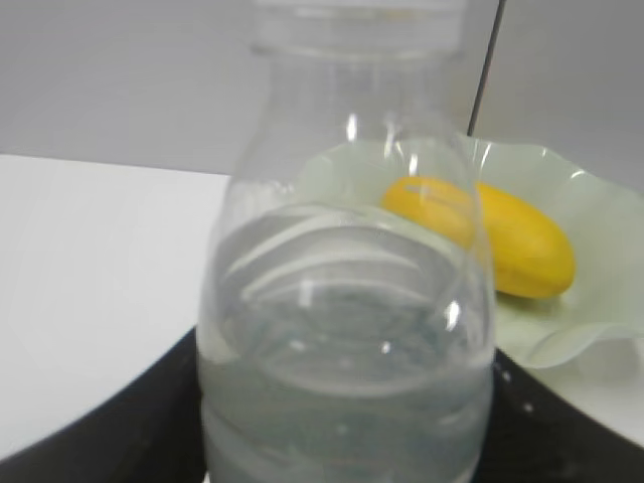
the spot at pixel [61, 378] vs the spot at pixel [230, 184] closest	spot at pixel [61, 378]
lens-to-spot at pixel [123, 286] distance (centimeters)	28
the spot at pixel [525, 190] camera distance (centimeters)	35
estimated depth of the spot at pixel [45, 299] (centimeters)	27
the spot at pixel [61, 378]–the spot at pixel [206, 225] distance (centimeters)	14
